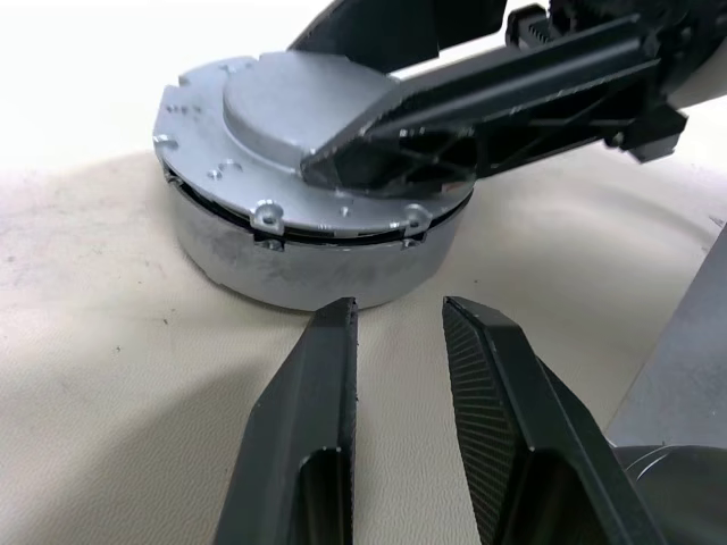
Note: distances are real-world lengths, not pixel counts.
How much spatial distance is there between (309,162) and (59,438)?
3.26 inches

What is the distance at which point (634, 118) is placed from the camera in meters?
0.092

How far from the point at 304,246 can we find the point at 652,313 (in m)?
0.131

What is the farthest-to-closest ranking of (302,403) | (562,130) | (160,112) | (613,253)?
(613,253)
(160,112)
(562,130)
(302,403)

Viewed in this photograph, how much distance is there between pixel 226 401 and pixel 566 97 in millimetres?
100

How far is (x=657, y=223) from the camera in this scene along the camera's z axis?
202 millimetres

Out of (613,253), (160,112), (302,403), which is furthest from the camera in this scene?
(613,253)

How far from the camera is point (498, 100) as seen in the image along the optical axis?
84mm

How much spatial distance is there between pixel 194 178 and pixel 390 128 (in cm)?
4.7

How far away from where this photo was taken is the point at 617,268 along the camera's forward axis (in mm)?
176

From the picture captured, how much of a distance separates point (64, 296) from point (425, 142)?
0.104m

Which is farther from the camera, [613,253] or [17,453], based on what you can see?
[613,253]

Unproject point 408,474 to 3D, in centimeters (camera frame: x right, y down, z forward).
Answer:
(1.1, 4.7, 10.5)

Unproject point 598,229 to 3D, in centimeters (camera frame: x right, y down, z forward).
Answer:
(10.1, -1.9, 19.2)

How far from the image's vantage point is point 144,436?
101mm

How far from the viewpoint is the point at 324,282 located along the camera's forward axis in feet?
0.381

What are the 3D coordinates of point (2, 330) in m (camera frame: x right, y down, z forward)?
(-0.091, 0.014, 0.111)

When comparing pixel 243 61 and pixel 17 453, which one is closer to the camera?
pixel 17 453

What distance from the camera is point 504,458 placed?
0.198ft

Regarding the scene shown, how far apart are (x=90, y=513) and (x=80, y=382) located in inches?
1.22

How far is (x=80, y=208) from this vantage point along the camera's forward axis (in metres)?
0.142

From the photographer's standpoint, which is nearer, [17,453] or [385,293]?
[17,453]

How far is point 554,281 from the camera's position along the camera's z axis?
0.164m
